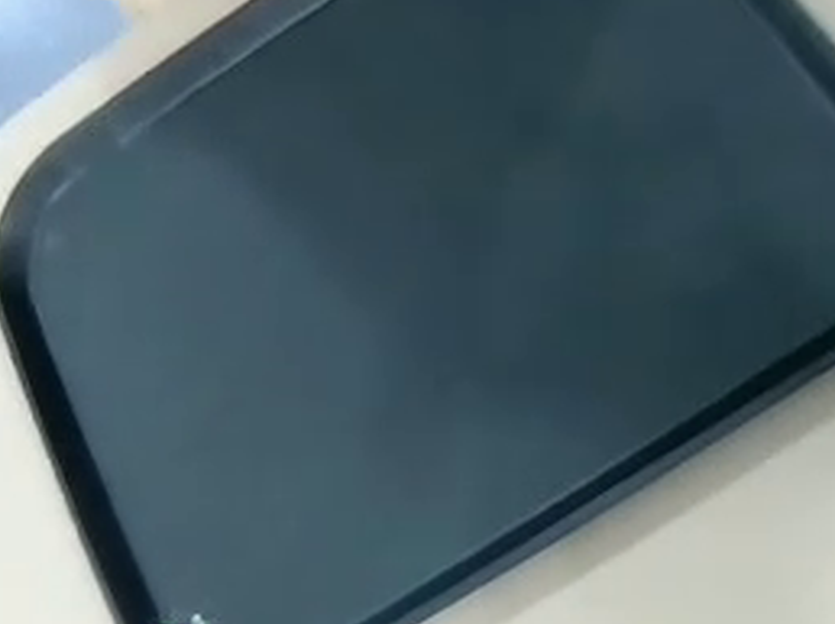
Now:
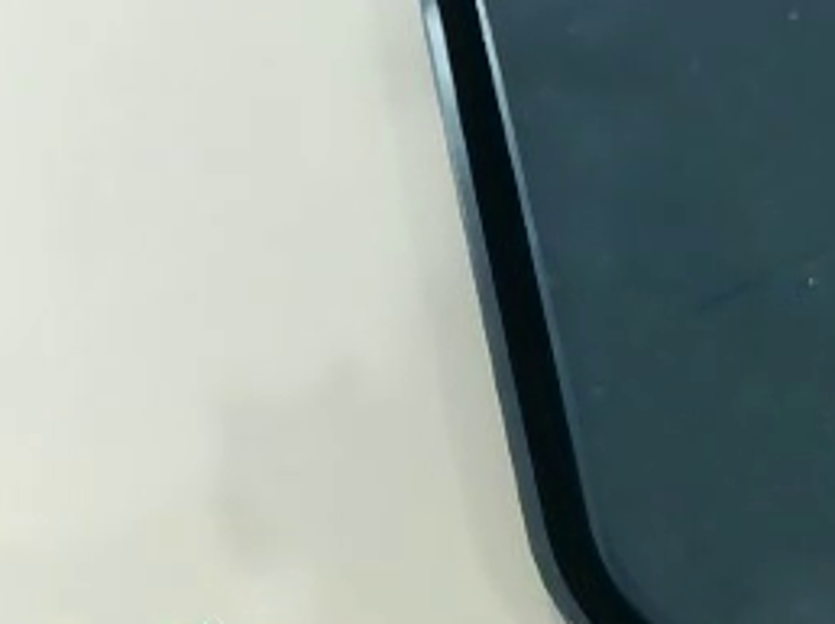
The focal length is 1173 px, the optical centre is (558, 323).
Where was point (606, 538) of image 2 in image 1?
out of view
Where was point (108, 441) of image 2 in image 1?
out of view
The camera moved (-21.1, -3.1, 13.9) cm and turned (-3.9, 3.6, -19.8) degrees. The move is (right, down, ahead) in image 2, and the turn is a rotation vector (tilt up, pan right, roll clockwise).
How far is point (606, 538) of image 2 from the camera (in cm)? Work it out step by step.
In image 1: out of view, so can't triangulate
Depth by eye ≈ 27.8 cm
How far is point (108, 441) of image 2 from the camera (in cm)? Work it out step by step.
In image 1: out of view, so can't triangulate
Depth by eye ≈ 29.8 cm
